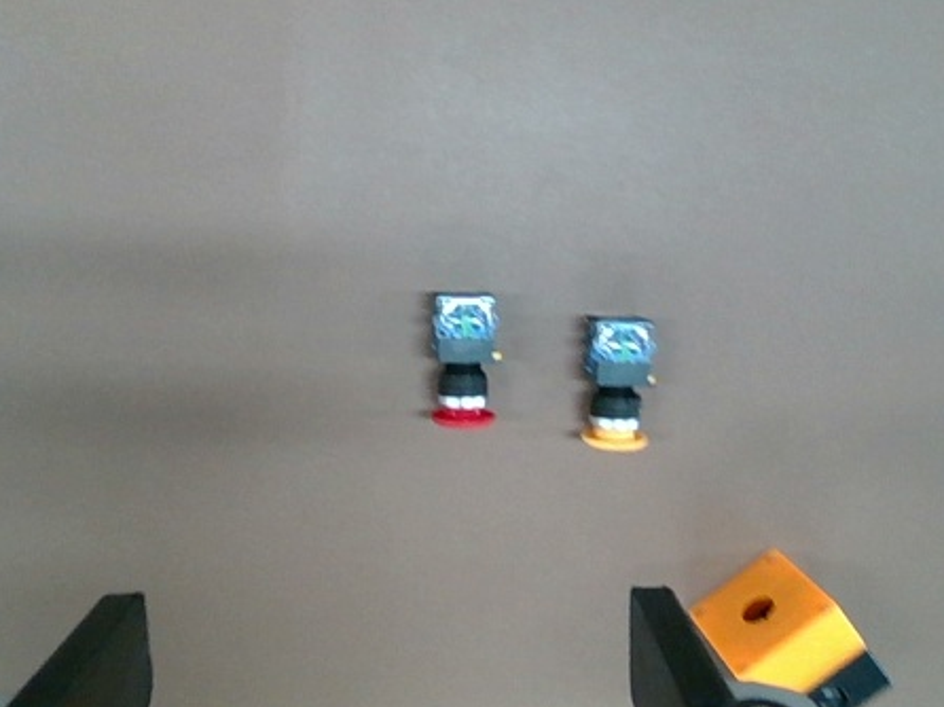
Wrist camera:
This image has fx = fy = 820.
tool-frame planar fingertip move to the orange cube @ (784, 625) ... 8 in right and 6 in down.
the orange cube @ (784, 625) camera depth ... 19 in.
